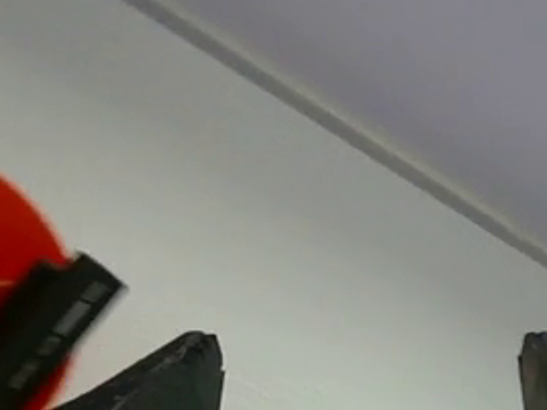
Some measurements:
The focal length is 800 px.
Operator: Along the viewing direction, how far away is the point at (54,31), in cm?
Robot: 54.7 cm
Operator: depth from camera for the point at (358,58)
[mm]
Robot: 636 mm
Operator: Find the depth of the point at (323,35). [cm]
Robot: 63.2 cm
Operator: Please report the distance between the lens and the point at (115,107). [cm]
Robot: 53.3 cm
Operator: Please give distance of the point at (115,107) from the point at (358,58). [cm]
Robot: 20.3 cm
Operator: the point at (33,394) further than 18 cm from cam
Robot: Yep
